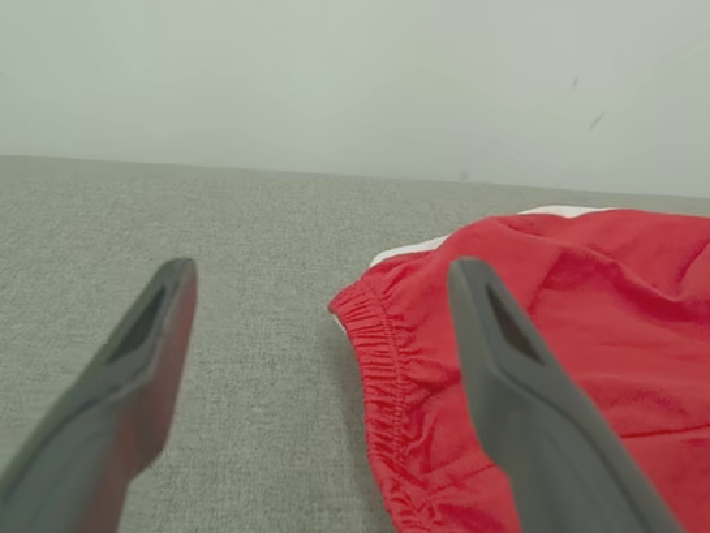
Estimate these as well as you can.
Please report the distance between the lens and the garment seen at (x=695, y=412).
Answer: 24.2 cm.
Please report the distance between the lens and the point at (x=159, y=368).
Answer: 8.5 cm.
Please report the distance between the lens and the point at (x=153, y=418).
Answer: 8.5 cm.
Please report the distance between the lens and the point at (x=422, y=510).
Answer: 20.2 cm.
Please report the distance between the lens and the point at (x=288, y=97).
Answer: 55.7 cm.
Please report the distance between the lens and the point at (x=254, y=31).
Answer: 52.2 cm.
